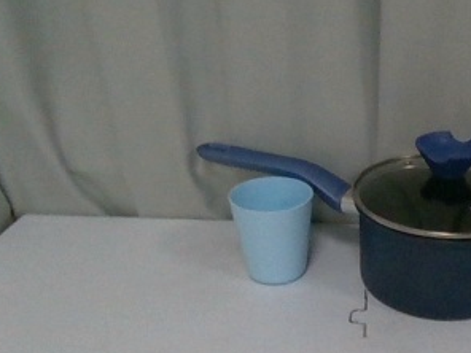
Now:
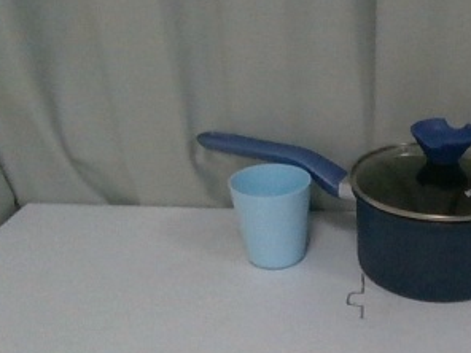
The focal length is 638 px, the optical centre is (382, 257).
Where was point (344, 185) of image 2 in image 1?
[347, 199]
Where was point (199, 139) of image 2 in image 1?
[199, 150]
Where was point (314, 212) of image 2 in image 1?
[315, 224]
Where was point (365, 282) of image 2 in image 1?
[367, 298]
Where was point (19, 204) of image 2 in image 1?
[16, 216]
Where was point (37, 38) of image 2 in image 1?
[34, 49]
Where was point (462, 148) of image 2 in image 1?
[468, 162]
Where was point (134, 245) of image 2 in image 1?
[132, 259]
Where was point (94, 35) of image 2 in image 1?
[92, 45]
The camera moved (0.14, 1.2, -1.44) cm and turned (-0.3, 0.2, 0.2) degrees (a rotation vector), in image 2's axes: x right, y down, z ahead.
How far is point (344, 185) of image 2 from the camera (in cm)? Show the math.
In image 1: (347, 199)
Lens distortion: small
Without the rotation = (347, 199) rotated by (0.3, -0.2, -0.2) degrees = (345, 196)
Disparity in y = 196 - 185 = 11 px
Pixels from centre = 196 - 257 = -61 px
Depth = (focal length × move down - pixels from centre × move ahead) / disparity = (638 × 1.2 - (-61) × (-1.44)) / 11 = (765.6 - 87.84) / 11 = 677.76 / 11 = 61.6 cm
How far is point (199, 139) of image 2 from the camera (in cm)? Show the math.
In image 1: (199, 150)
Lens distortion: small
Without the rotation = (199, 150) rotated by (0.3, -0.2, -0.2) degrees = (196, 147)
Disparity in y = 147 - 139 = 8 px, too small to triangulate
Depth by eye ≈ 64.8 cm
